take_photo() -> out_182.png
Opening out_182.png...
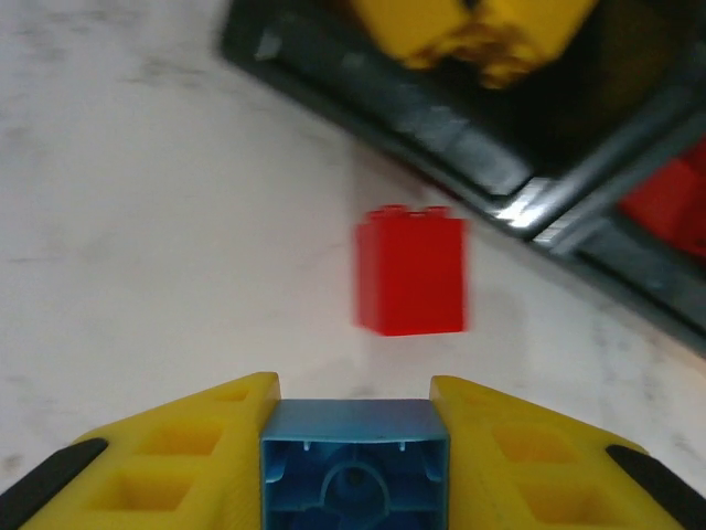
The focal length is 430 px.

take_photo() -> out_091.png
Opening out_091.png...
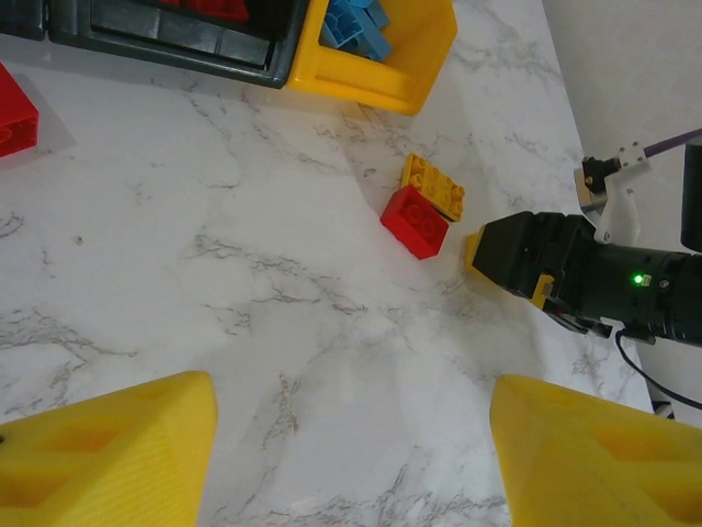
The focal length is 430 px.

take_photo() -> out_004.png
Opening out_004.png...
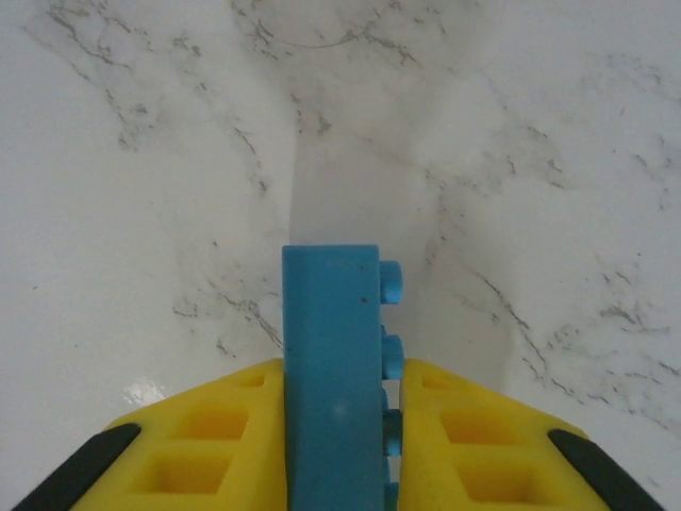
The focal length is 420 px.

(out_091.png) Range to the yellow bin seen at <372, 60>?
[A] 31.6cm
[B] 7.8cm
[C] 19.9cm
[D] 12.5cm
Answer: A
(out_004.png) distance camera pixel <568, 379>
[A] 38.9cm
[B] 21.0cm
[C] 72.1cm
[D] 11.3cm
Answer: D
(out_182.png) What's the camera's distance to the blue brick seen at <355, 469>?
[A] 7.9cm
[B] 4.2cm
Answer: A
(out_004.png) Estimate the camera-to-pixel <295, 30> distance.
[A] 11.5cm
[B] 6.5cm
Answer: A
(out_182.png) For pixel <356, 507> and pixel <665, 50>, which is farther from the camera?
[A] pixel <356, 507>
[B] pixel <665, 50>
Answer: B
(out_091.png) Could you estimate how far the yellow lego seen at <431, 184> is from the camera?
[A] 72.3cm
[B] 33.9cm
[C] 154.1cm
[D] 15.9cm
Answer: B
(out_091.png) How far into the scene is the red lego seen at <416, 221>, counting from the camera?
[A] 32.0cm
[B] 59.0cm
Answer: A
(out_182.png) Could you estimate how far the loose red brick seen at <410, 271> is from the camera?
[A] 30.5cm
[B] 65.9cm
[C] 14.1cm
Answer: C
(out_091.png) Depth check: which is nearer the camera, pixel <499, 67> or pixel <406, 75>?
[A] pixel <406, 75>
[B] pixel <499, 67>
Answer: A
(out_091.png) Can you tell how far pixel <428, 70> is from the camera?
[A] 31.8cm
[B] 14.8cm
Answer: A
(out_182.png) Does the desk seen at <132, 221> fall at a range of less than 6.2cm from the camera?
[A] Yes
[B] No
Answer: B
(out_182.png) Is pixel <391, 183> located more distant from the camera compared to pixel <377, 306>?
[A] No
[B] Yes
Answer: B
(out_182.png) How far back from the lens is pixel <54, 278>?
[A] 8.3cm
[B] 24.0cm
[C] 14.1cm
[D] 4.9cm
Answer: C
